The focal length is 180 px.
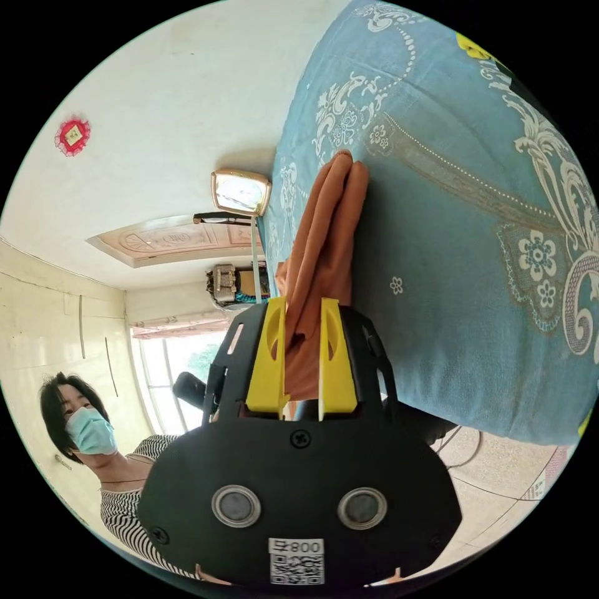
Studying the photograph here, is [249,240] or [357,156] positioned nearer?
[357,156]

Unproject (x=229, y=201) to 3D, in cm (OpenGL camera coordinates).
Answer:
(-57.5, 81.0, -117.8)

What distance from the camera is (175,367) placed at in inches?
130.49

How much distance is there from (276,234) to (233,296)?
213.6 cm

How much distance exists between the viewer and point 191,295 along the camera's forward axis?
333.1 centimetres

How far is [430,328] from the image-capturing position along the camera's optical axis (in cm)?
19.2

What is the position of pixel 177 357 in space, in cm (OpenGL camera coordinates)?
(-287.7, -122.1, -334.2)

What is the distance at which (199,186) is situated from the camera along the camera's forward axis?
3.283 feet

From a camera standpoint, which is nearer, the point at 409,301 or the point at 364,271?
the point at 409,301

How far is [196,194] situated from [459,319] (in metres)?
1.636

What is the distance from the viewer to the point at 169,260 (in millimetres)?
2209

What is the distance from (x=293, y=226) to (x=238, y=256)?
7.134 ft

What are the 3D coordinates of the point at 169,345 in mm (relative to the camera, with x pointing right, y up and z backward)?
(-3063, -948, -3302)

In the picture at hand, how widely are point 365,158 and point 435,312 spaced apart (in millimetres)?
298

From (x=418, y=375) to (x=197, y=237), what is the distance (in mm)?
2478

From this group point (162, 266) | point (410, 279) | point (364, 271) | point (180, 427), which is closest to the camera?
point (410, 279)

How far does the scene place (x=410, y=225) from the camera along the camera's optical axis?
0.669ft

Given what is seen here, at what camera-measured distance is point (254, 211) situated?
1323 millimetres

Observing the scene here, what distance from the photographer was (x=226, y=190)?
105.4cm

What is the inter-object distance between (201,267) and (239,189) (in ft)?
6.941

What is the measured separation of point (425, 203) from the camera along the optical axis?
172 millimetres

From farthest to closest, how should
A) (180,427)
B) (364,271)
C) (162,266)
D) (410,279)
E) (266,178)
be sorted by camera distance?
(180,427), (162,266), (266,178), (364,271), (410,279)

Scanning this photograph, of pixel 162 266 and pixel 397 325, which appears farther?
pixel 162 266
